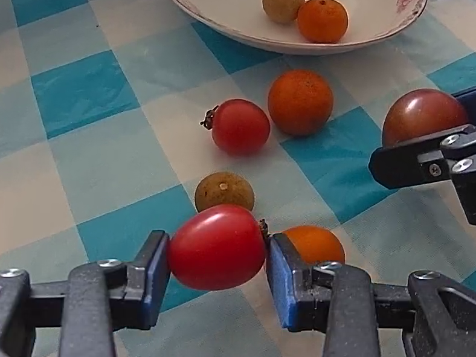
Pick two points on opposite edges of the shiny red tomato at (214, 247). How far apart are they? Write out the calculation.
True size ≈ 2.6 cm
Edges: (205, 210), (225, 288)
Apparent size = √((225 − 205)² + (288 − 210)²) = 81 px
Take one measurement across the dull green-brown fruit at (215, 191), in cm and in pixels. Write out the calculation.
True size ≈ 2.5 cm
Edges: (195, 191), (252, 191)
Apparent size = 252 − 195 = 57 px
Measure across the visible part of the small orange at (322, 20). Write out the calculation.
True size ≈ 3.1 cm
Edges: (297, 20), (348, 20)
Apparent size = 348 − 297 = 51 px
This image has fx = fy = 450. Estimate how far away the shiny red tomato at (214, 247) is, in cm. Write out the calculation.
Distance = focal length × true size / apparent size = 450 × 2.6 / 81 = 14.4 cm
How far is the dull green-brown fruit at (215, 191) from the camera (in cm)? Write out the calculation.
Distance = focal length × true size / apparent size = 450 × 2.5 / 57 = 19.7 cm
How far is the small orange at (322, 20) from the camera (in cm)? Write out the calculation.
Distance = focal length × true size / apparent size = 450 × 3.1 / 51 = 27.4 cm
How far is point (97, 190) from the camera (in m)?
0.22
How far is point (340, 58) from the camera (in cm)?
27.7
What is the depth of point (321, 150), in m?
0.23
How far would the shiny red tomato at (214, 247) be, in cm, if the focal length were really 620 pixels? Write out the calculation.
Distance = focal length × true size / apparent size = 620 × 2.6 / 81 = 19.9 cm
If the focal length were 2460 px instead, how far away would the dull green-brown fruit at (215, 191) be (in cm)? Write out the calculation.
Distance = focal length × true size / apparent size = 2460 × 2.5 / 57 = 107.9 cm
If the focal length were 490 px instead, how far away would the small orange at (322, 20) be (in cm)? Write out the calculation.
Distance = focal length × true size / apparent size = 490 × 3.1 / 51 = 29.8 cm
